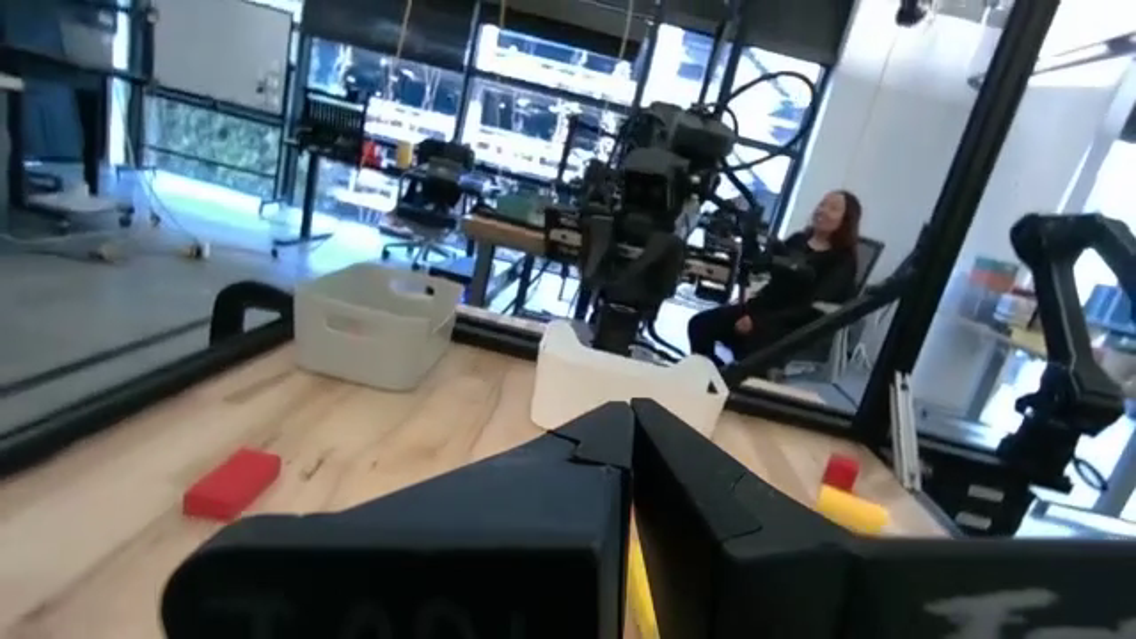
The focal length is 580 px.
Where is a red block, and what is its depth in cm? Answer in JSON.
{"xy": [222, 494], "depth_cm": 36.6}
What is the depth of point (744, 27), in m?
4.374
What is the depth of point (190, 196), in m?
4.593
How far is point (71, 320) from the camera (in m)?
2.438
